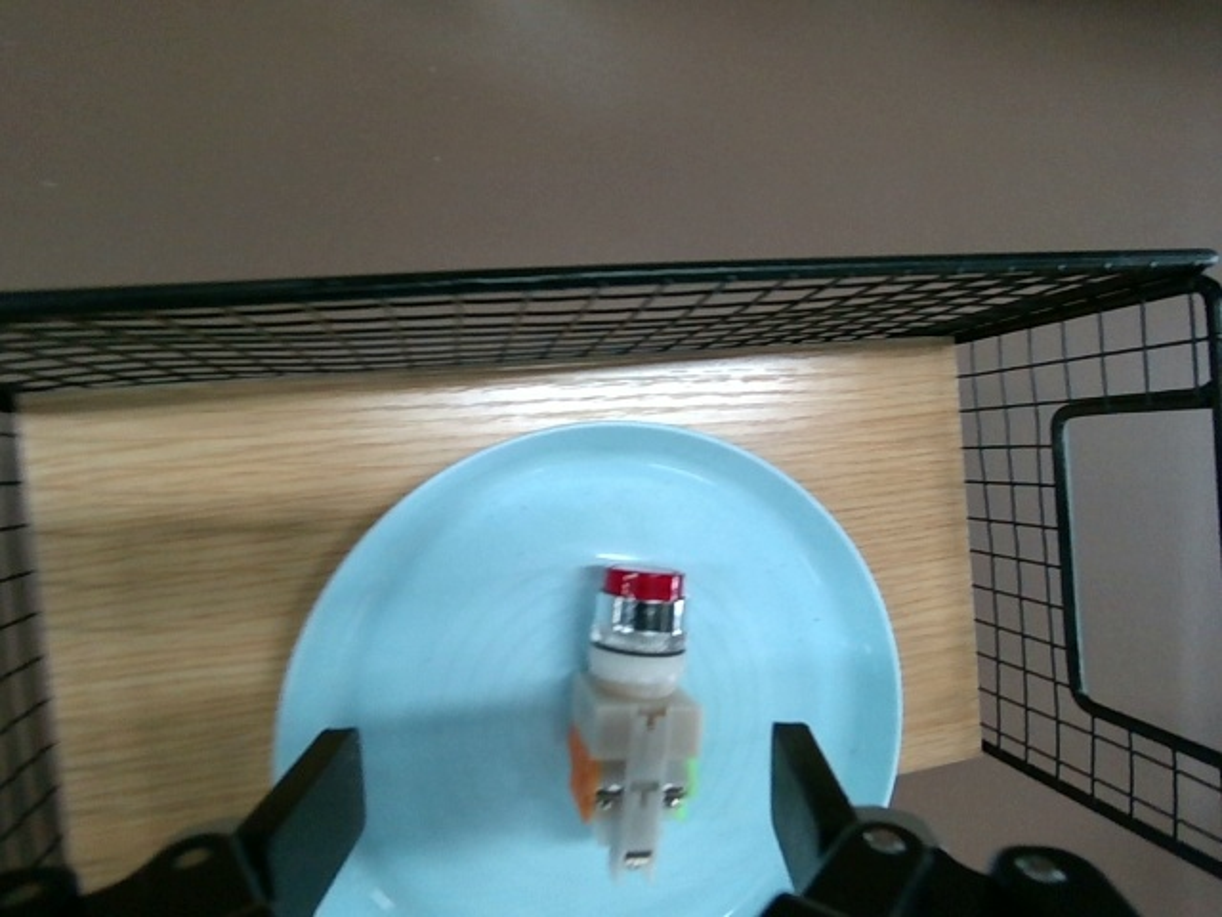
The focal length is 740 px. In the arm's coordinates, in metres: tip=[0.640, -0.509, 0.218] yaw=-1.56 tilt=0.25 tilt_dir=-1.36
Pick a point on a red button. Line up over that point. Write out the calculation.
Red button: at (636, 711)
Going straight down, the gripper lands at: (532, 661)
Offset right in the picture ≈ 0.024 m
Offset up in the picture ≈ -0.007 m
Picture right, in the arm's axes = (cos(yaw), sin(yaw)) = (cos(-1.56), sin(-1.56)) = (0.011, -1.000)
Picture up, in the arm's axes = (-sin(yaw), cos(yaw)) = (1.000, 0.011)
Move = offset right × picture right + offset up × picture up = 0.024 × (0.011, -1.000) + (-0.007) × (1.000, 0.011) = (-0.007, -0.024) m
Target = tip + move = (0.640, -0.509) + (-0.007, -0.024) = (0.633, -0.533) m
Distance to move = √((-0.007)² + (-0.024)²) = 0.025 m
Already lined up (within 0.02 m)? 0.025 ≥ 0.02, so no
